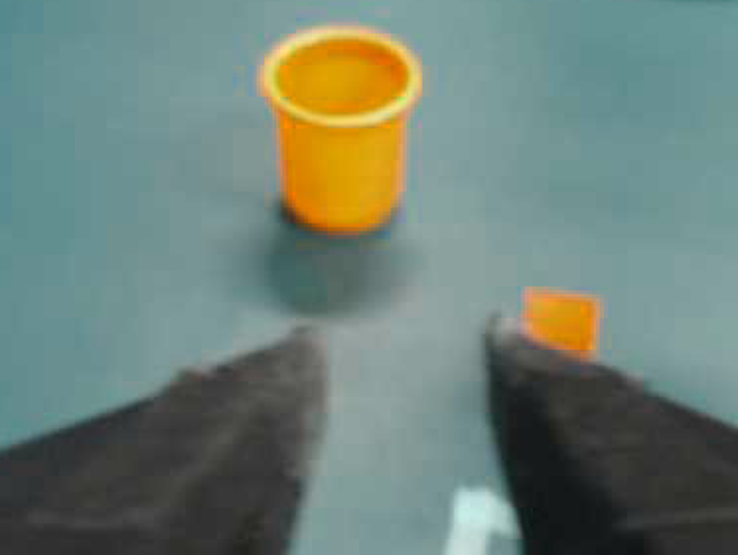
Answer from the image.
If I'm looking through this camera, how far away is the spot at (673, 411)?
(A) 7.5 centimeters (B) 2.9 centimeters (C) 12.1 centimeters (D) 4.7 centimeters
C
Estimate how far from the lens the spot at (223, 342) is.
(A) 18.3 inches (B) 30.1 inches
A
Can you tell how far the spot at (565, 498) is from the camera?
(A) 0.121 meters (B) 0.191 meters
A
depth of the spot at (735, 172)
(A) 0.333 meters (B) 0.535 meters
B
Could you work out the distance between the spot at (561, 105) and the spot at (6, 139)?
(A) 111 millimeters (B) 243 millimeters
B
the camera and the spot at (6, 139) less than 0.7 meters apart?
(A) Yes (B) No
A
